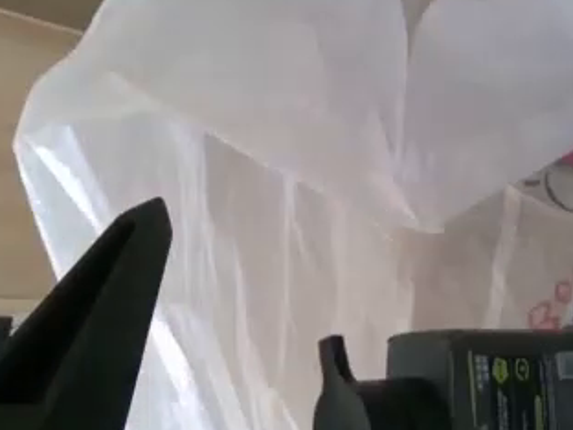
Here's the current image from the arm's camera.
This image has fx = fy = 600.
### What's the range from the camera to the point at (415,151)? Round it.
about 23 centimeters

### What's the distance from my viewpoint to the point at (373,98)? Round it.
about 21 centimeters

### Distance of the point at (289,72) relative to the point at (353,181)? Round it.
about 5 centimeters

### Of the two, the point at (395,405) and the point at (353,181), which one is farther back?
the point at (353,181)

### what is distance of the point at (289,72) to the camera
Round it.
about 20 centimeters

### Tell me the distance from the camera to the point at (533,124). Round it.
about 23 centimeters

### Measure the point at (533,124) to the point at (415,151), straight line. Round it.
about 5 centimeters

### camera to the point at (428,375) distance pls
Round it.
about 19 centimeters

